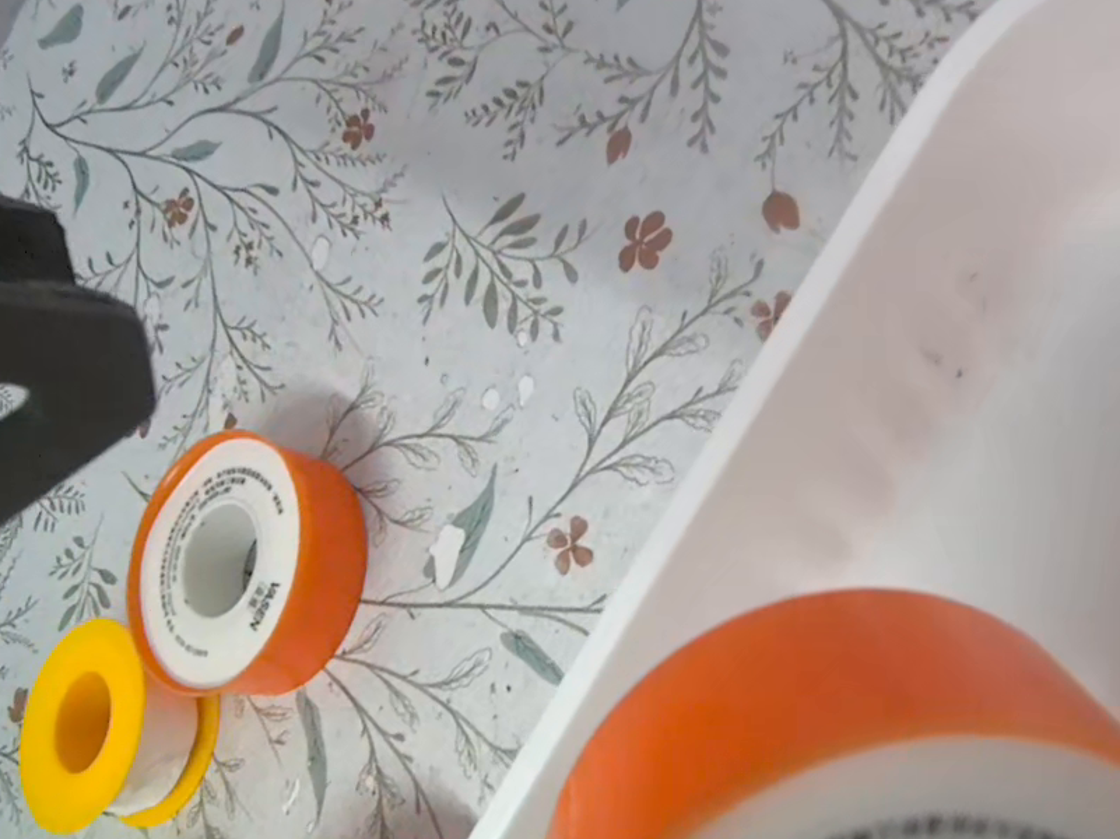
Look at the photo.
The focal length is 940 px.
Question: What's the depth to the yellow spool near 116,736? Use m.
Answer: 0.278 m

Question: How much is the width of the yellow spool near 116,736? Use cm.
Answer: 6.0 cm

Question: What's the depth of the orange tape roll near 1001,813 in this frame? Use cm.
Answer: 8.1 cm

